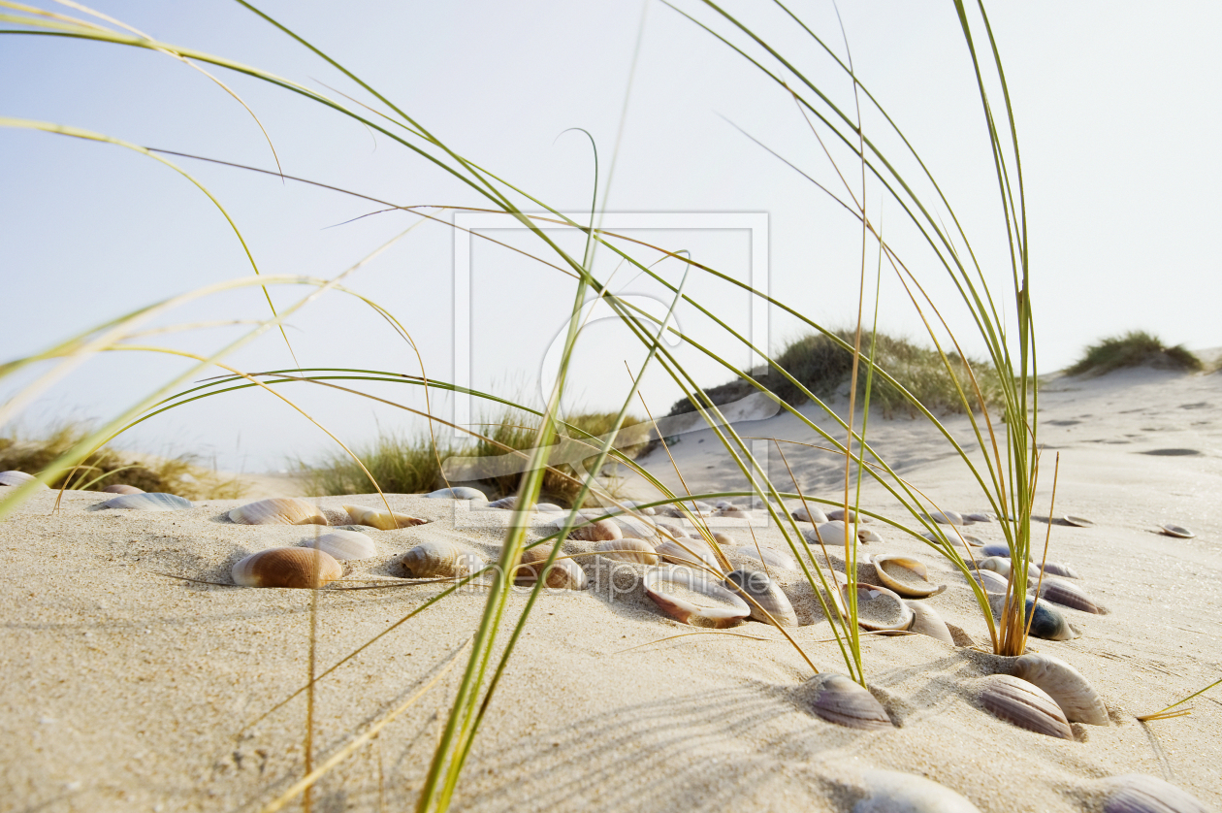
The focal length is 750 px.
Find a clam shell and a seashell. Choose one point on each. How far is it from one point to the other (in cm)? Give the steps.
Clam shell: at (910, 795), depth ~ 27.9 cm
Seashell: at (286, 569), depth ~ 40.0 cm
Difference across the image ~ 28.9 cm
Depth difference = 40.0 - 27.9 = 12.1 cm
Total distance = sqrt(difference across the image**2 + depth difference**2) = sqrt(28.9**2 + 12.1**2) = 31.3 cm
